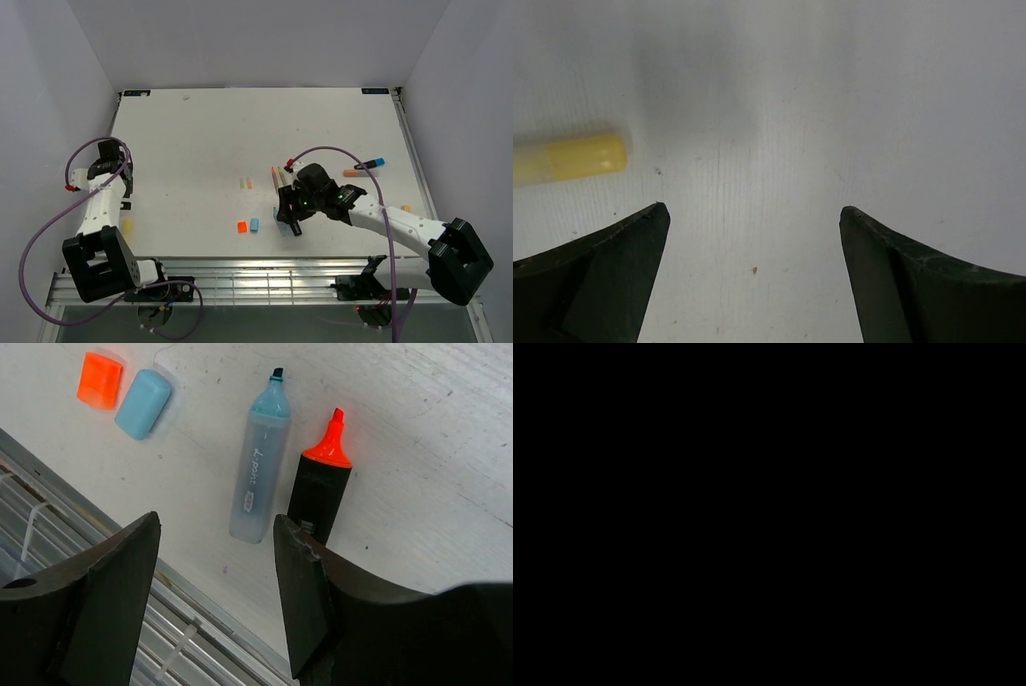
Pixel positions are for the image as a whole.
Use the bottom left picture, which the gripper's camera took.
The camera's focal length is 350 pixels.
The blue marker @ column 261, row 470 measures 23 millimeters across.
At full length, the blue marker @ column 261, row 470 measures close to 102 millimeters.
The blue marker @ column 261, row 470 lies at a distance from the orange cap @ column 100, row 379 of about 122 millimeters.
